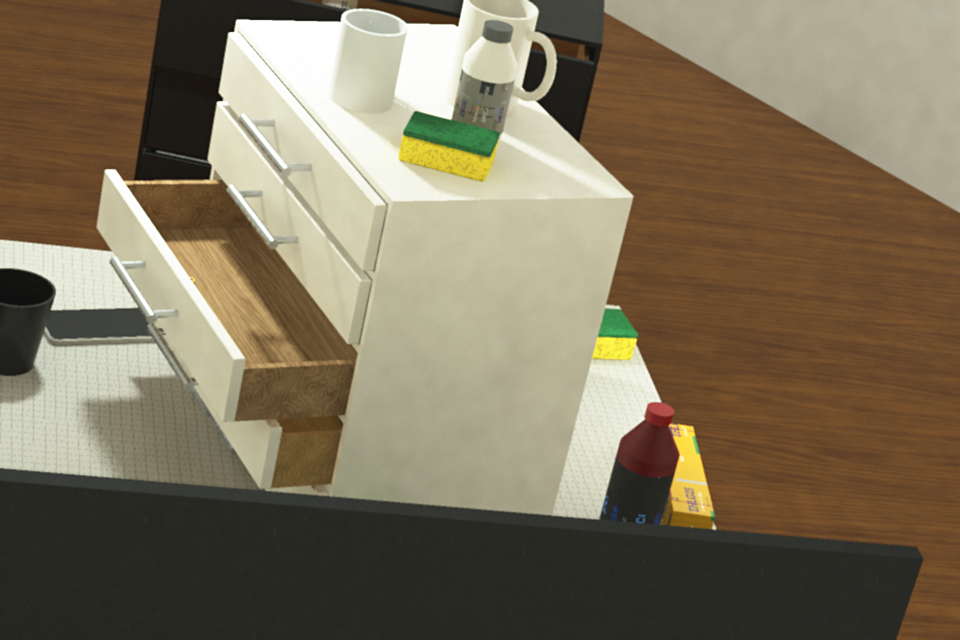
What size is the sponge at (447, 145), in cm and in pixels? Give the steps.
Physical size ≈ 9.3 cm
Opposite edges: (403, 134), (494, 158)
Size in pixels = sqrt((494 - 403)^2 + (158 - 134)^2) = 94 px
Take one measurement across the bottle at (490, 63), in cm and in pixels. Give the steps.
Physical size ≈ 10.7 cm
Opposite edges: (476, 125), (500, 21)
Size in pixels = sqrt((500 - 476)^2 + (125 - 21)^2) = 107 px
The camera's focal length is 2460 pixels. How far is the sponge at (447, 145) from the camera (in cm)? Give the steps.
Depth = focal length * physical size / size in pixels = 2460 * 9.3 / 94 = 243.4 cm
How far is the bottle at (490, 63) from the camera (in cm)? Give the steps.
Depth = focal length * physical size / size in pixels = 2460 * 10.7 / 107 = 246.0 cm
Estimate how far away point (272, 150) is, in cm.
248.9
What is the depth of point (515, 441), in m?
2.563
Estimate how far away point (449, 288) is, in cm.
242.5
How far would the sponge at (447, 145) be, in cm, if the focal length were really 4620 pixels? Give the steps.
Depth = focal length * physical size / size in pixels = 4620 * 9.3 / 94 = 457.1 cm
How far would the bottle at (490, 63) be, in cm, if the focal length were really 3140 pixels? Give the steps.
Depth = focal length * physical size / size in pixels = 3140 * 10.7 / 107 = 314.0 cm
